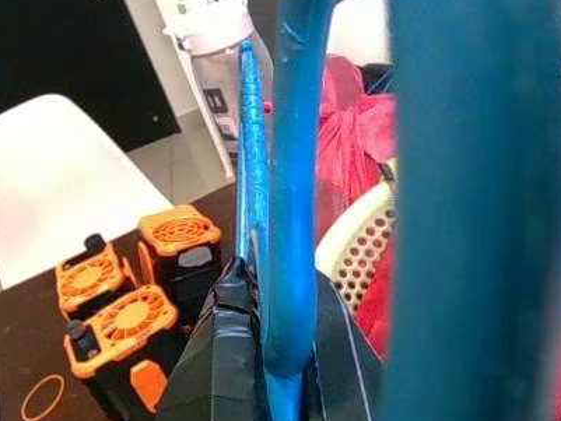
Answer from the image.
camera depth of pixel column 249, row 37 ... 50 cm.
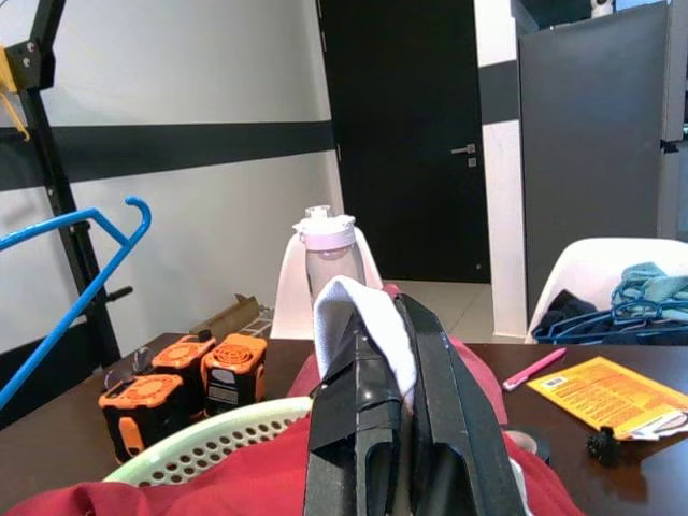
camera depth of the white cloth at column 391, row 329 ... 8 cm.
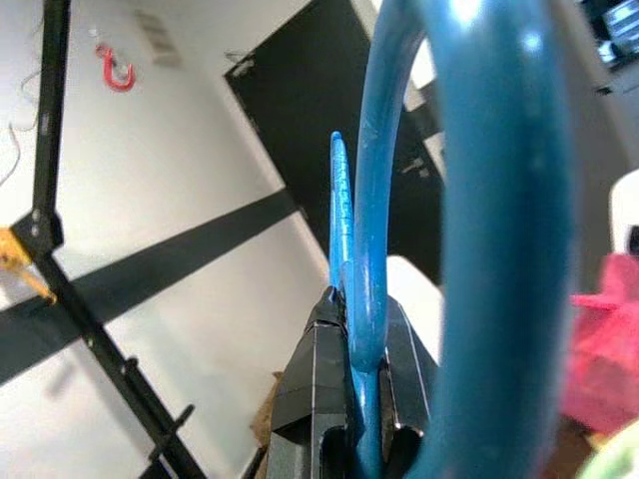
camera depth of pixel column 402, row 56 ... 6 cm.
